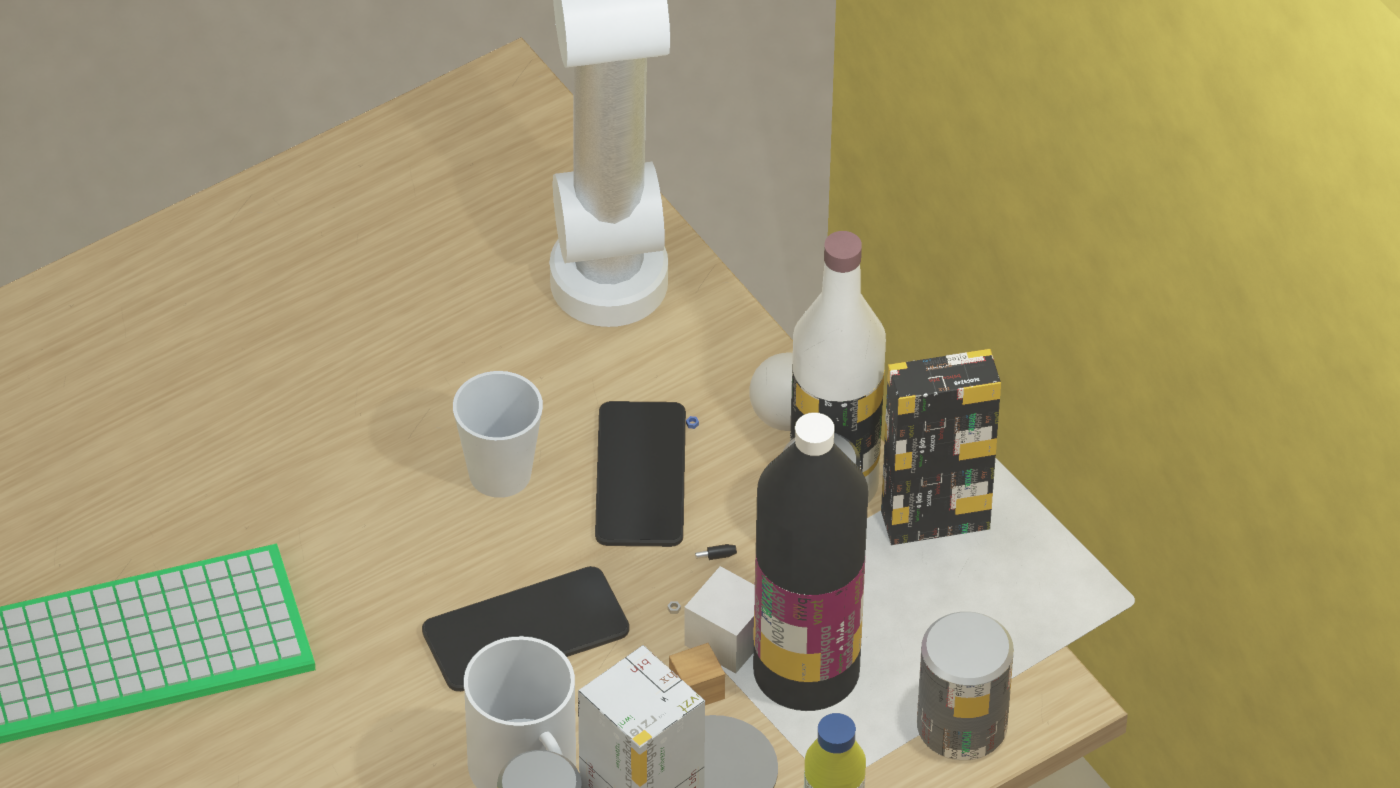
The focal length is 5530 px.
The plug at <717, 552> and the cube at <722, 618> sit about 0.11 m from each other.
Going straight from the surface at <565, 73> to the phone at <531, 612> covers 1.67 m.
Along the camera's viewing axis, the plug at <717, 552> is 4.60 m out.
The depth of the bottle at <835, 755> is 4.33 m.
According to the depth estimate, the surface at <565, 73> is 6.14 m from the camera.
